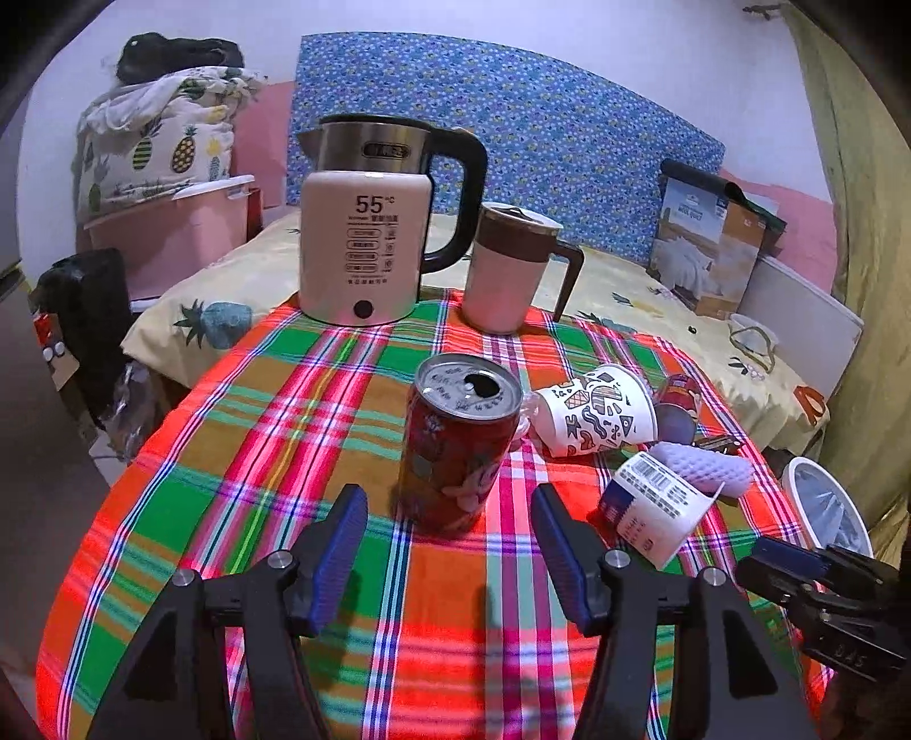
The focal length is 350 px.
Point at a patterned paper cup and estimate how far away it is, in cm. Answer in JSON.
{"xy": [595, 410], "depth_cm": 22.7}
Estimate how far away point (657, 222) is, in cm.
127.6
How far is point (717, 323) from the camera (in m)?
1.054
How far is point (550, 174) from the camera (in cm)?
118.3
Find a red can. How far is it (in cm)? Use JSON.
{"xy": [458, 441], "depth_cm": 14.0}
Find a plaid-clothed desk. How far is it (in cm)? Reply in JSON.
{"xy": [273, 432], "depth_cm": 21.3}
